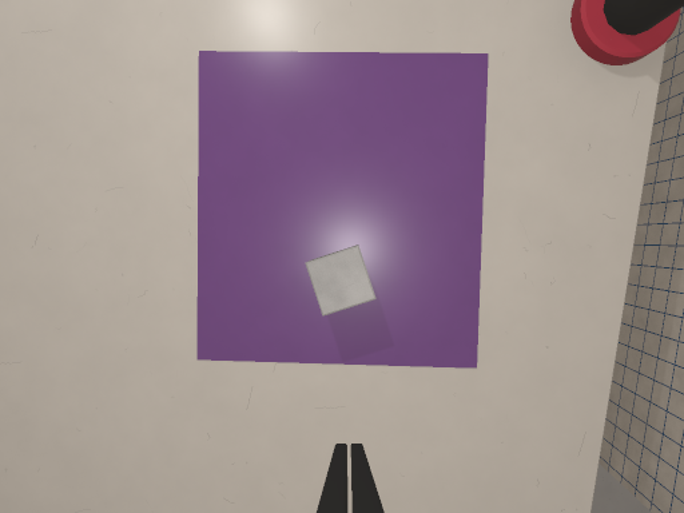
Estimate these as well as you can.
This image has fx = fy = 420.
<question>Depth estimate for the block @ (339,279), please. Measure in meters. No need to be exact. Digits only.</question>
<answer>0.37</answer>
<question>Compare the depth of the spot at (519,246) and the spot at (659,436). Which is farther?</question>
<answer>spot at (659,436)</answer>
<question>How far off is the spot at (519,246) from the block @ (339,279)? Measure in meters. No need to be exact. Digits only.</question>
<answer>0.18</answer>
